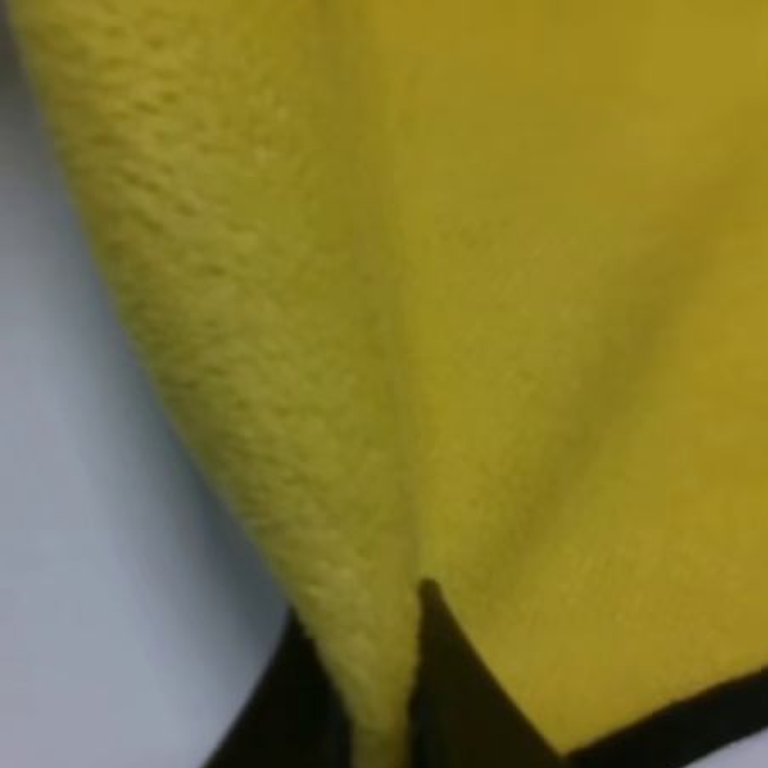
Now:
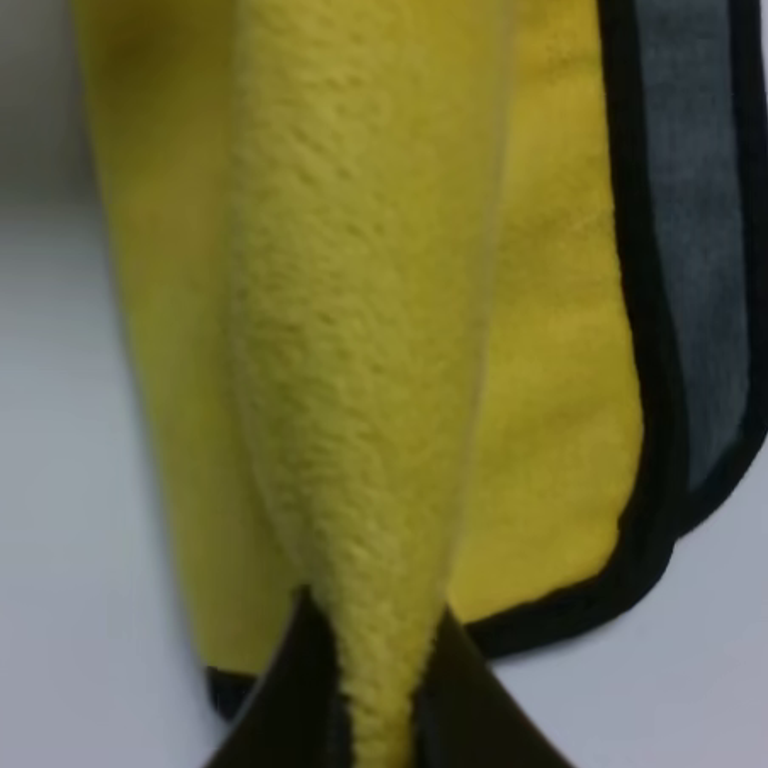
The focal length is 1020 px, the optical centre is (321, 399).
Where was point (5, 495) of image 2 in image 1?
[58, 516]
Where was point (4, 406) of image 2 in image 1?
[67, 410]
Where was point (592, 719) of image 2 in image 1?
out of view
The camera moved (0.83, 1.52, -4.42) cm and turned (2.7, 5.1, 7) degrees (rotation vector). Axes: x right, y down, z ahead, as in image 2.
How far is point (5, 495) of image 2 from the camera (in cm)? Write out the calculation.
In image 1: (58, 516)
Lens distortion: small
Without the rotation = (58, 516) rotated by (-2.7, -5.1, -7) degrees = (-24, 607)
Disparity in y = 607 - 495 = 112 px
Pixels from centre = 607 - 399 = 208 px
Depth = (focal length * move down - pixels from centre * move ahead) / disparity = (1020 * 1.52 - 208 * (-4.42)) / 112 = (1550.4 - (-919.36)) / 112 = 2469.76 / 112 = 22.1 cm
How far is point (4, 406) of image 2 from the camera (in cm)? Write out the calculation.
In image 1: (67, 410)
Lens distortion: small
Without the rotation = (67, 410) rotated by (-2.7, -5.1, -7) degrees = (-26, 496)
Disparity in y = 496 - 406 = 90 px
Pixels from centre = 496 - 399 = 97 px
Depth = (focal length * move down - pixels from centre * move ahead) / disparity = (1020 * 1.52 - 97 * (-4.42)) / 90 = (1550.4 - (-428.74)) / 90 = 1979.14 / 90 = 22.0 cm
